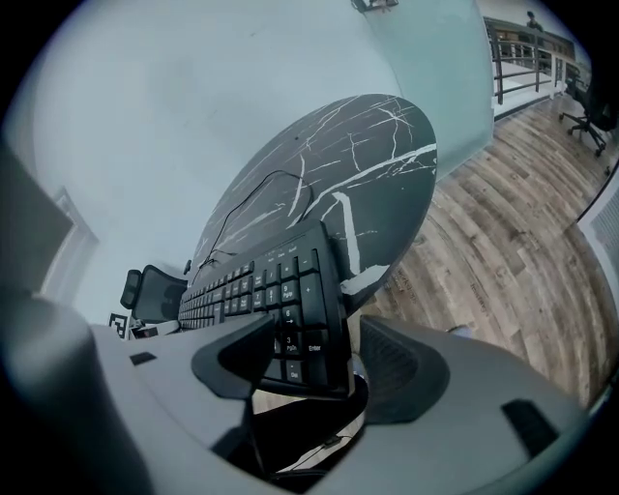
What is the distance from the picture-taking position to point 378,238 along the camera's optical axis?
0.113 meters

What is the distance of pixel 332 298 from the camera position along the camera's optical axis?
0.106 meters

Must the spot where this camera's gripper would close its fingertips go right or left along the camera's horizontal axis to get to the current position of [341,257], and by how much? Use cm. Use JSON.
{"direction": "right", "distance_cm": 3.2}

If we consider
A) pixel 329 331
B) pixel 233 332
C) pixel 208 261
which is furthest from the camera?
pixel 208 261

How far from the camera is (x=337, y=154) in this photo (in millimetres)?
205

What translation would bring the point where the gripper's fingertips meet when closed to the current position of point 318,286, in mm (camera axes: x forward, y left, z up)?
(5, -11, 21)

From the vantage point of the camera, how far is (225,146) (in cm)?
56.6

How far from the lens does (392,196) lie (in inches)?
4.76

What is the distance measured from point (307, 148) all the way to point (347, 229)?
0.248m

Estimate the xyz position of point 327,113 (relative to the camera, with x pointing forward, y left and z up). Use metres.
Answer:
(0.347, -0.042, 0.393)

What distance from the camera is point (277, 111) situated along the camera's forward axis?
501 mm

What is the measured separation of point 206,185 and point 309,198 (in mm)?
821

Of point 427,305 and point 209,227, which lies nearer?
point 209,227

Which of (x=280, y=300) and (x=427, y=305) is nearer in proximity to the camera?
(x=280, y=300)

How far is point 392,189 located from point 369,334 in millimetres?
126

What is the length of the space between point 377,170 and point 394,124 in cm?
11.0

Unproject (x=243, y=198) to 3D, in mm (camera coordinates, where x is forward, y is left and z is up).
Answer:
(379, 197, 132)

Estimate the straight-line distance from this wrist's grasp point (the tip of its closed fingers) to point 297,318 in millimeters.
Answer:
7

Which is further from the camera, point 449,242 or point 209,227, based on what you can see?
point 449,242

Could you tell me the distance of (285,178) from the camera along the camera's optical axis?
0.873ft

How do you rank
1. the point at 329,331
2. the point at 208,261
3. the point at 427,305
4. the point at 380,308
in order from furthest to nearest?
1. the point at 380,308
2. the point at 427,305
3. the point at 208,261
4. the point at 329,331

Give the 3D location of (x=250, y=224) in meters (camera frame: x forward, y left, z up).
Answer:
(0.266, 0.119, 0.040)

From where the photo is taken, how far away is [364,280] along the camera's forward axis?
10.5 cm

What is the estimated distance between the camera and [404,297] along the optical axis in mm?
666

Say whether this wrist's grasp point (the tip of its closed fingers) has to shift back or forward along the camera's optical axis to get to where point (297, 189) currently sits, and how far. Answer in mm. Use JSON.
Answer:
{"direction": "forward", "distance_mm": 115}

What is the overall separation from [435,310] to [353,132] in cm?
80.5

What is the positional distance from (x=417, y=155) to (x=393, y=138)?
53 millimetres
